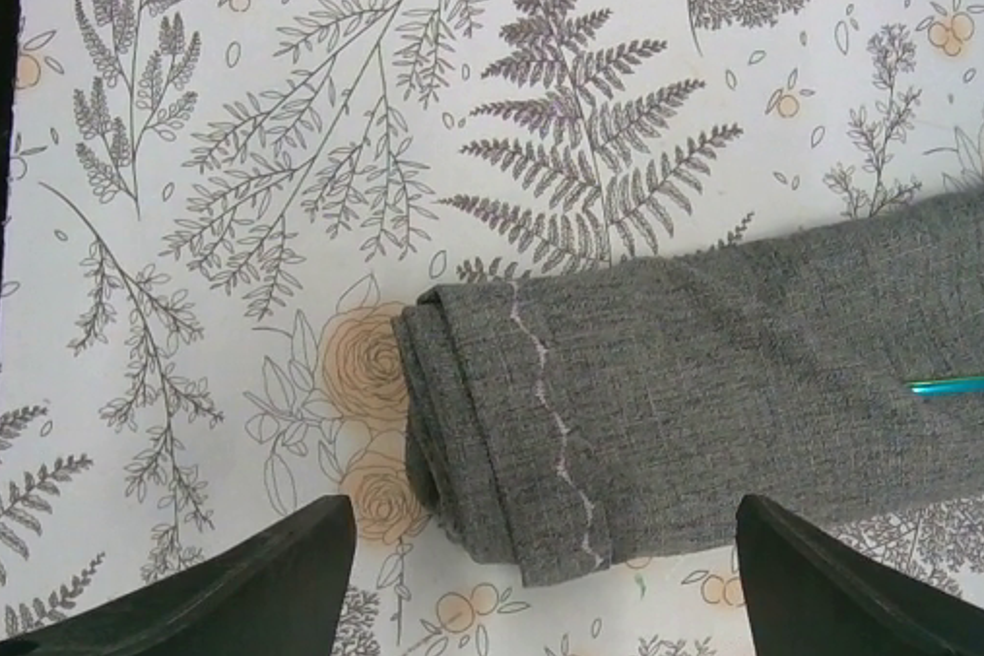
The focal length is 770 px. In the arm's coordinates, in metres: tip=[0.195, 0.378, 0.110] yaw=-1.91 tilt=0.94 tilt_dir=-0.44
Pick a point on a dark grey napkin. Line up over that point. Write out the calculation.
Dark grey napkin: pixel (598, 412)
Where the gripper would land: (516, 500)
Gap right in the picture ≈ 0.023 m
Gap up in the picture ≈ 0.024 m
Picture right, in the arm's axes = (cos(yaw), sin(yaw)) = (cos(-1.91), sin(-1.91)) = (-0.333, -0.943)
Picture up, in the arm's axes = (-sin(yaw), cos(yaw)) = (0.943, -0.333)
Move = gap right × picture right + gap up × picture up = 0.023 × (-0.333, -0.943) + 0.024 × (0.943, -0.333) = (0.015, -0.030) m
New position = tip + move = (0.195, 0.378) + (0.015, -0.030) = (0.210, 0.348) m
Length of the move = √(0.015² + (-0.030)²) = 0.034 m
Already lined up (within 0.02 m)? 0.034 ≥ 0.02, so no
